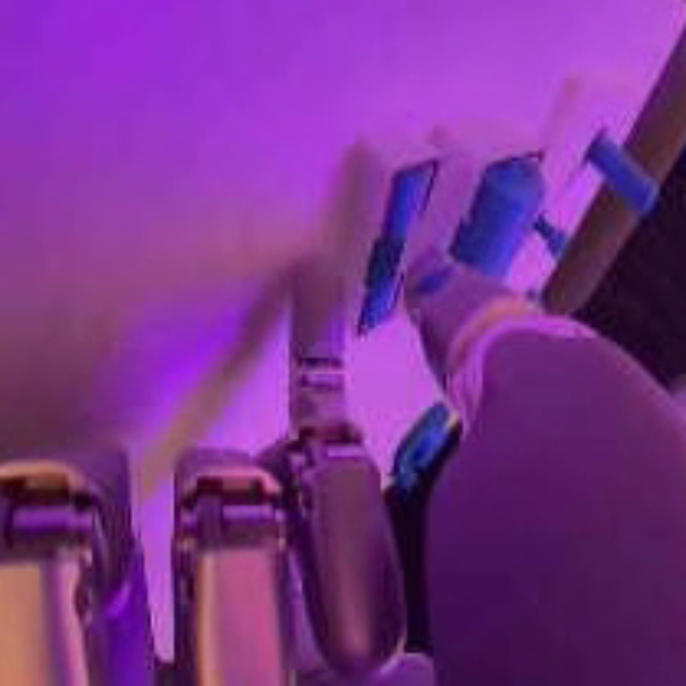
far object point (218,155) vs point (224,434): point (224,434)
measured distance point (323,234) to point (375,260): 1.7 cm
direct distance point (306,54)–point (474,149): 6.1 cm
larger camera distance point (214,264) or point (323,234): point (323,234)
point (474,149) vs point (306,54) farther: point (474,149)
point (375,260) camera depth: 13.5 cm
